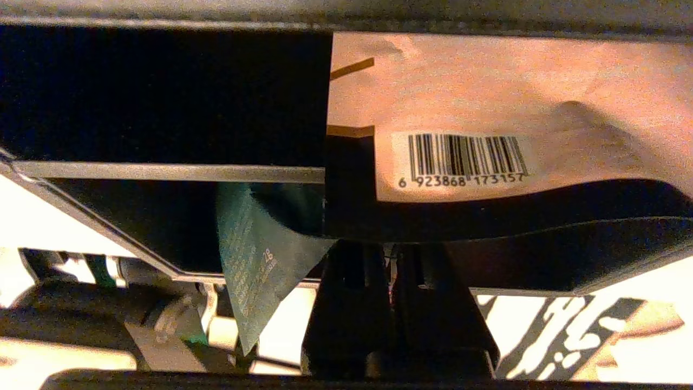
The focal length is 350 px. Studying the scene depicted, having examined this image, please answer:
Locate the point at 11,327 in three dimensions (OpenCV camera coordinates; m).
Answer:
(-0.303, 0.123, 0.310)

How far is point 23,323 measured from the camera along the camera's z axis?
0.319m

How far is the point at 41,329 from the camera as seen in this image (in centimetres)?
31.5

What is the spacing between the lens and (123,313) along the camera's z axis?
1.139ft

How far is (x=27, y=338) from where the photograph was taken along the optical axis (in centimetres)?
30.1

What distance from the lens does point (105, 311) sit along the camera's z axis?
0.347 metres

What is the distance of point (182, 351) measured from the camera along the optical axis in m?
0.310

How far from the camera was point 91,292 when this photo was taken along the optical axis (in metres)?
0.371

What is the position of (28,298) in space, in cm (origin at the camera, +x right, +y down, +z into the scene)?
(-33.0, 11.2, 35.6)

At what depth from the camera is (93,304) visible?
1.166ft

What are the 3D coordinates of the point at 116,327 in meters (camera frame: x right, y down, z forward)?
(-0.220, 0.130, 0.327)

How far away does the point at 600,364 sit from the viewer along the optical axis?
2.731 ft
